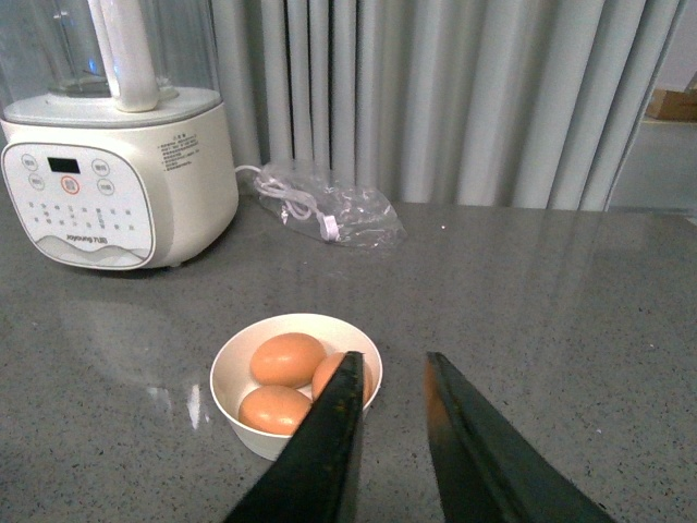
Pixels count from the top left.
Question: What's the depth of the spot at [391, 153] in this frame?
Answer: Depth: 692 mm.

Question: What's the depth of the spot at [133, 116] in this frame?
Answer: Depth: 404 mm.

Question: What's the depth of the spot at [585, 447] in this frame?
Answer: Depth: 303 mm.

Question: What's the depth of the spot at [73, 248] in this frame?
Answer: Depth: 448 mm.

